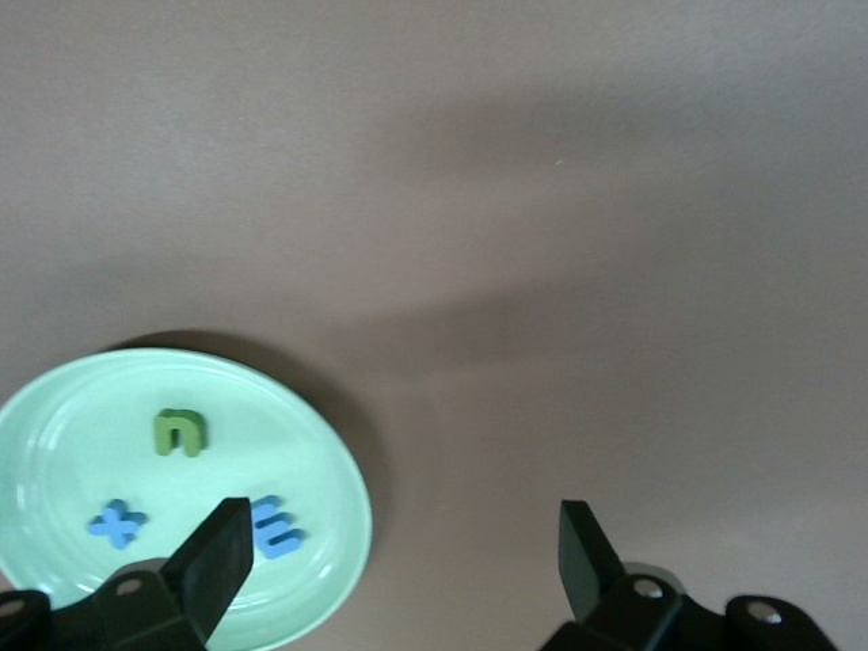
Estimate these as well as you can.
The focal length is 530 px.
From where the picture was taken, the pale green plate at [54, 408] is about 265 mm away.
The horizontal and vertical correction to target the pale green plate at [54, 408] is 185 mm left and 14 mm up.
